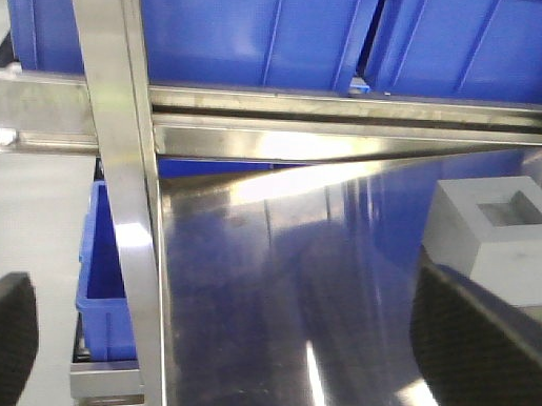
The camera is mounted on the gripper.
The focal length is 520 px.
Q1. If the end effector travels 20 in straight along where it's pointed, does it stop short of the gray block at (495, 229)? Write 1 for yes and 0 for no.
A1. 0

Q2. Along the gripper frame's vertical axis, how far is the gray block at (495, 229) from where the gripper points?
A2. down by 5.0 in

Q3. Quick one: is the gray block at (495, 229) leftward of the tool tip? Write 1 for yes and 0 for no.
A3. 0

